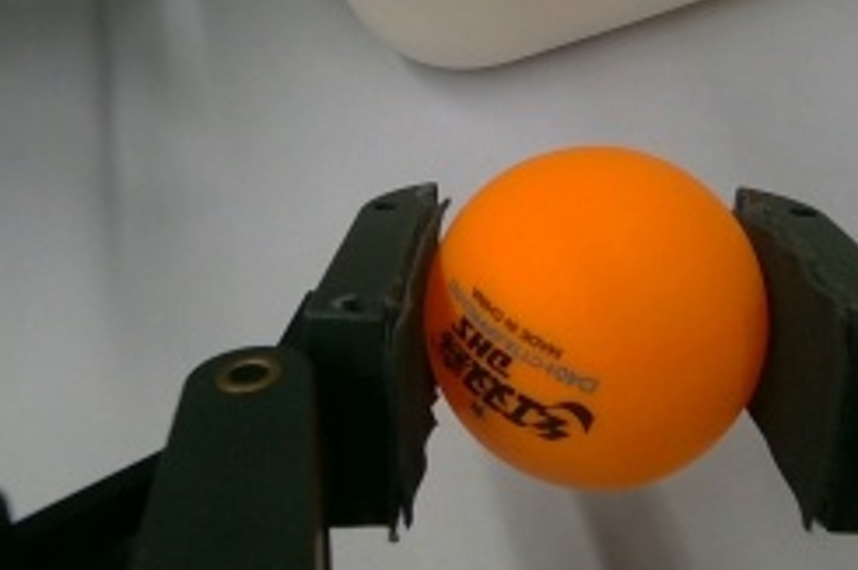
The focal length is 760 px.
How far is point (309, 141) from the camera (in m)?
0.190
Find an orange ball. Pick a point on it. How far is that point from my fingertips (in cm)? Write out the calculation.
Where the fingertips would meet: pixel (570, 232), depth ≈ 11.2 cm
Orange ball: pixel (597, 316), depth ≈ 7.6 cm
Ahead = object depth - fingertip depth = 7.6 - 11.2 = -3.6 cm
Right of the fingertips ≈ 0.0 cm
Down from the fingertips ≈ 0.6 cm
Total distance = √(ahead² + right² + down²) = √((-3.6)² + 0.0² + 0.6²) = 3.6 cm
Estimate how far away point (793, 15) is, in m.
0.193
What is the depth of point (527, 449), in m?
0.080
